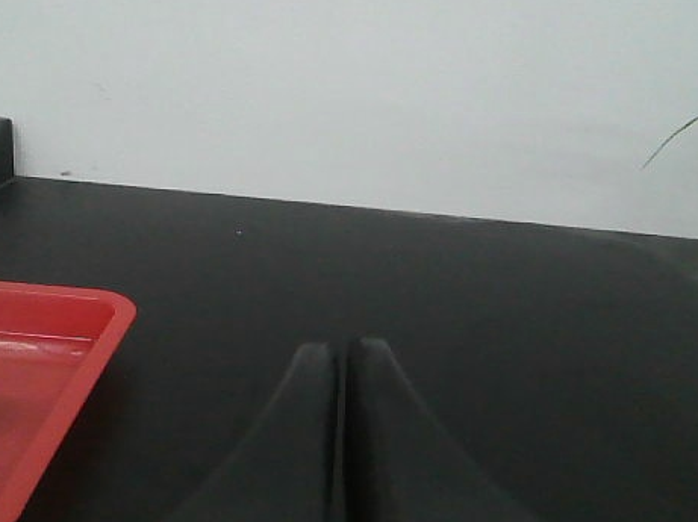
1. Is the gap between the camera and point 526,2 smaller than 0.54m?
No.
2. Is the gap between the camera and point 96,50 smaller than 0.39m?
No.
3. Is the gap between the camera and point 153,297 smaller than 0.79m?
Yes.
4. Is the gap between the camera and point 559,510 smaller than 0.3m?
No.
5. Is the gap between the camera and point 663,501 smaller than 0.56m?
Yes.
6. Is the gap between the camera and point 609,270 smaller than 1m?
Yes.
